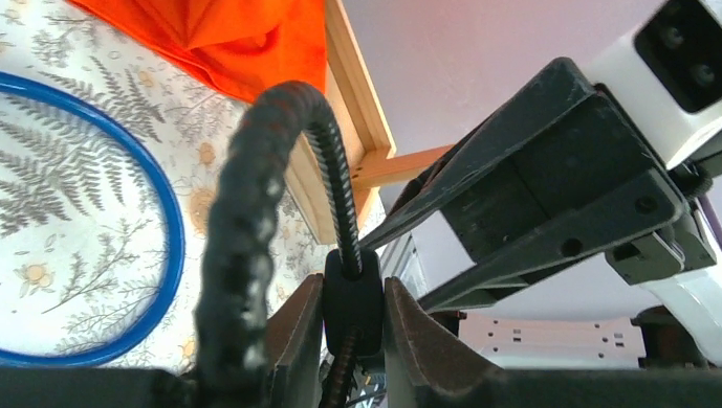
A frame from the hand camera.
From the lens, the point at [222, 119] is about 44.9 centimetres away.
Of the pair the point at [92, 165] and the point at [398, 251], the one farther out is the point at [398, 251].
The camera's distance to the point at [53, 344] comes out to 27.3 centimetres.
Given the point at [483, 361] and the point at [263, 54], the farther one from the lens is the point at [263, 54].
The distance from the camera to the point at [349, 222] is 11.3 centimetres.
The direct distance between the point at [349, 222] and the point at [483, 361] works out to 4.8 centimetres.
